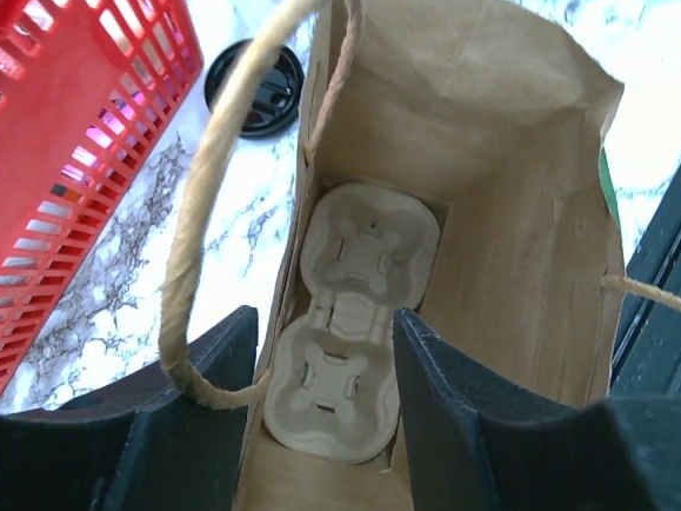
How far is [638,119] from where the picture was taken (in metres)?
0.428

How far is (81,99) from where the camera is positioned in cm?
29.9

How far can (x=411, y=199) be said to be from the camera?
39.2 cm

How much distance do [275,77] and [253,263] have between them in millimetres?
172

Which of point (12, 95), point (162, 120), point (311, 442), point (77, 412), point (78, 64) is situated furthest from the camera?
point (162, 120)

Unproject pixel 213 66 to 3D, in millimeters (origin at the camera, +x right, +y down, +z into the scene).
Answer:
(-114, -169, 413)

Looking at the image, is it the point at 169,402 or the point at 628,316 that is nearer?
the point at 169,402

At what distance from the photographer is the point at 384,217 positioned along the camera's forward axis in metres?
0.397

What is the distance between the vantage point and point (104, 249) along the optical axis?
1.396 feet

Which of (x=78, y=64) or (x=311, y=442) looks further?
(x=311, y=442)

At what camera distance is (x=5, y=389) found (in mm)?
412

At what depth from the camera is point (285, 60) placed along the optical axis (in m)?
0.411

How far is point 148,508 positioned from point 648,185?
1.583ft

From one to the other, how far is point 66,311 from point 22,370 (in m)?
0.064

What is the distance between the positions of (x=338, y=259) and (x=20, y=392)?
31.0cm

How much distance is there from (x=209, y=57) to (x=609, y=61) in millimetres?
384

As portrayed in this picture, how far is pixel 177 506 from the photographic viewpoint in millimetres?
77

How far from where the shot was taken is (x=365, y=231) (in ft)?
1.315

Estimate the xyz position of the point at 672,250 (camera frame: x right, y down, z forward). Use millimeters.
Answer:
(303, -5, 414)

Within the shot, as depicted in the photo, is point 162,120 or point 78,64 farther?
point 162,120

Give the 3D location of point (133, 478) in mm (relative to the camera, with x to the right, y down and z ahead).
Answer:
(-28, 30, 61)

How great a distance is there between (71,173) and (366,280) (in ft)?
0.789

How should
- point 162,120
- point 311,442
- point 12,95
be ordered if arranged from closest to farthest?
point 12,95 < point 311,442 < point 162,120
